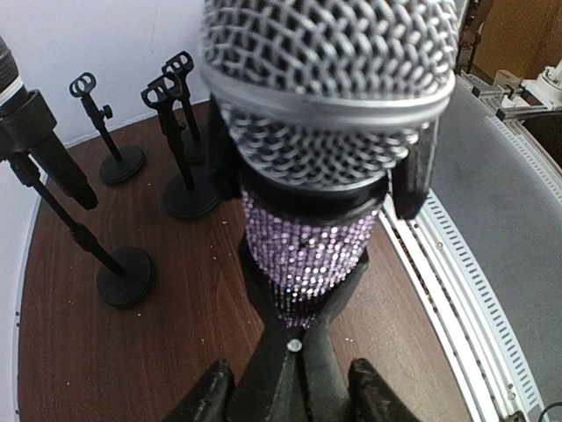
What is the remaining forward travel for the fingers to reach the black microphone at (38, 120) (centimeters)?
Around 14.3 centimeters forward.

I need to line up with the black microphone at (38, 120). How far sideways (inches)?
Just about 8.9 inches to the left.

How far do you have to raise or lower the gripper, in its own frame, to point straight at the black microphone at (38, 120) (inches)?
It's 3.5 inches up in the gripper's frame.

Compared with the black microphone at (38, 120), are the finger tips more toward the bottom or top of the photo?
The finger tips are closer to the bottom edge than the black microphone at (38, 120).

